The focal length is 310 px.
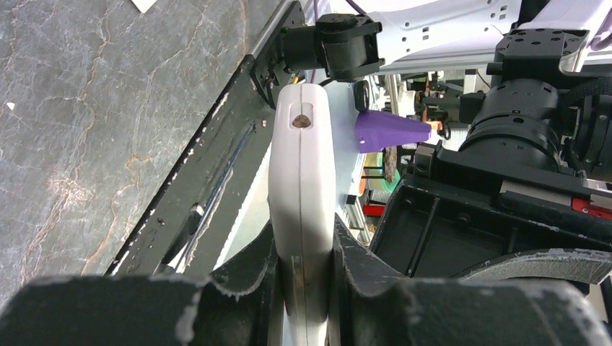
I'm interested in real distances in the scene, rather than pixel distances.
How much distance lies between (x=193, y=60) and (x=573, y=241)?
342 millimetres

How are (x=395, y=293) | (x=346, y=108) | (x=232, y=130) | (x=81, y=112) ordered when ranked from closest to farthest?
1. (x=395, y=293)
2. (x=81, y=112)
3. (x=232, y=130)
4. (x=346, y=108)

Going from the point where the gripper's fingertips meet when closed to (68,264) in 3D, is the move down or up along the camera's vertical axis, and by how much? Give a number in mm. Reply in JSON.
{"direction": "down", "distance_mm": 48}

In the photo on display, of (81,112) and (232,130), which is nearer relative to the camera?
(81,112)

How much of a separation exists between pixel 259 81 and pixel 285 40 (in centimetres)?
8.5

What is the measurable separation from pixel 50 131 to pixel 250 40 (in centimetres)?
27.3

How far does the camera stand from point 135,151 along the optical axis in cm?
27.1

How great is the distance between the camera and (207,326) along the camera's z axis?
0.126 ft

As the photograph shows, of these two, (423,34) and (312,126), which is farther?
(423,34)

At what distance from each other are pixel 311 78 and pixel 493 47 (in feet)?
1.433

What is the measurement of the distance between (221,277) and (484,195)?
0.144 meters

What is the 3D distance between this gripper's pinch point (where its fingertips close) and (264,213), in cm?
32.9

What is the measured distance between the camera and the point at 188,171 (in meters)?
0.329

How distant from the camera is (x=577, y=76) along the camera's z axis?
215 mm

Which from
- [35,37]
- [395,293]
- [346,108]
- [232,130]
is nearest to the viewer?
[395,293]

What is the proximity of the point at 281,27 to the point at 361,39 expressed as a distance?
5.40 inches

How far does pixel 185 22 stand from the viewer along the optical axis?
31.5 cm

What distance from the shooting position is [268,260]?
8.5 cm

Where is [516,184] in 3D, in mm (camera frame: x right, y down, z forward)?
(103, 6, 154)

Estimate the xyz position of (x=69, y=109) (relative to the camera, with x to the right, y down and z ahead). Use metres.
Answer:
(-0.174, -0.046, 0.222)

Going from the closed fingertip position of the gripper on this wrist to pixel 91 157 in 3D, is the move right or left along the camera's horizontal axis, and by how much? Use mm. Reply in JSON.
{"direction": "left", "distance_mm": 166}

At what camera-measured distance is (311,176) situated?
0.239ft

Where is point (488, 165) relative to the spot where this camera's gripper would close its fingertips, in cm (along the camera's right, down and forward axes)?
(9.5, -2.4, 1.2)

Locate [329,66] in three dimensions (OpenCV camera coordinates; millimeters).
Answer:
(27, -153, 444)

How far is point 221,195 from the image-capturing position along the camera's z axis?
372 millimetres

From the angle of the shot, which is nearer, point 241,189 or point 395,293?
point 395,293

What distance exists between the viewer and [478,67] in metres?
0.725
